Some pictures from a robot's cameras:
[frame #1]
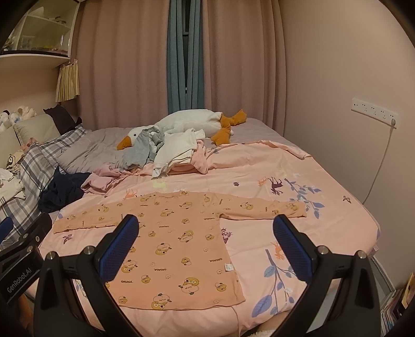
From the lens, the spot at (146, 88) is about 1359 mm away.
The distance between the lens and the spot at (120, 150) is 930 mm.
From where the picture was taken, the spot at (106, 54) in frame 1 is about 1083 mm away.
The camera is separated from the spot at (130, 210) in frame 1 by 571 mm.
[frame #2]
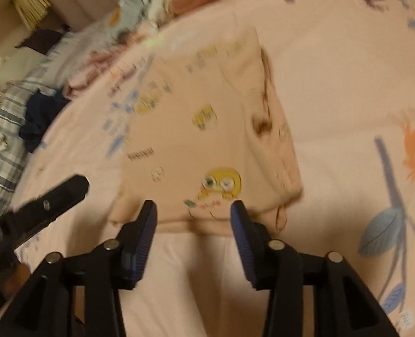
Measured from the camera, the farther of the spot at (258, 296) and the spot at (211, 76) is the spot at (211, 76).
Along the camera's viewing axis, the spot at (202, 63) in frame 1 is 1300 mm out.
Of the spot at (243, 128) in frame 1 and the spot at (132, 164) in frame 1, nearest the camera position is the spot at (132, 164) in frame 1.
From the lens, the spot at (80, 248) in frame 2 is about 215 mm away.
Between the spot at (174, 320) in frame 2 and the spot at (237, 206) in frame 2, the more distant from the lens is the spot at (174, 320) in frame 2.
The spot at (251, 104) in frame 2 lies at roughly 157 mm from the camera.
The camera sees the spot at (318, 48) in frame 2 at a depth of 194 mm.
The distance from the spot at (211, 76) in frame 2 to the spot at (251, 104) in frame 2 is 70 mm.
